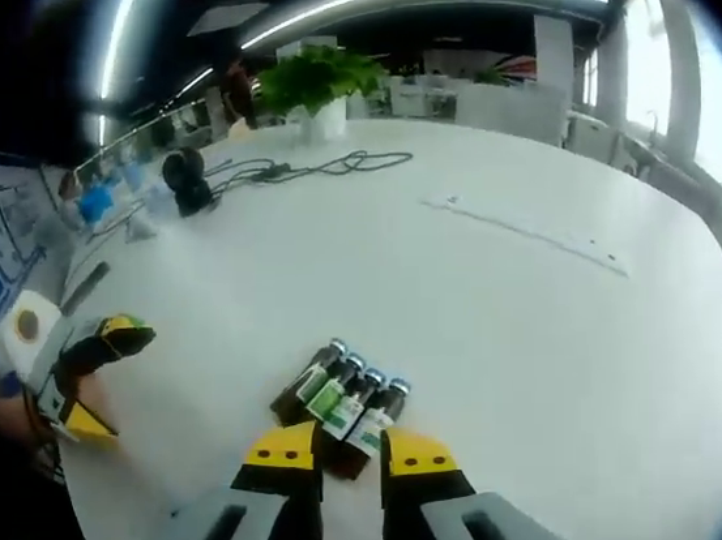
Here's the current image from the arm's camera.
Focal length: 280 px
Relative to the camera, the potted plant seen at (311, 89) sits at a depth of 60.0 centimetres.
The depth of pixel (161, 115) exceeds that of the white table seen at (542, 339) by 346.7 centimetres.
The 3D distance between the white table seen at (542, 339) and the potted plant seen at (311, 89) comes to 72.5 centimetres.
The distance separating pixel (325, 317) and pixel (161, 115) is roughly 595.7 centimetres.
The vector from pixel (550, 141) to pixel (257, 459) has a length of 123.4 centimetres.
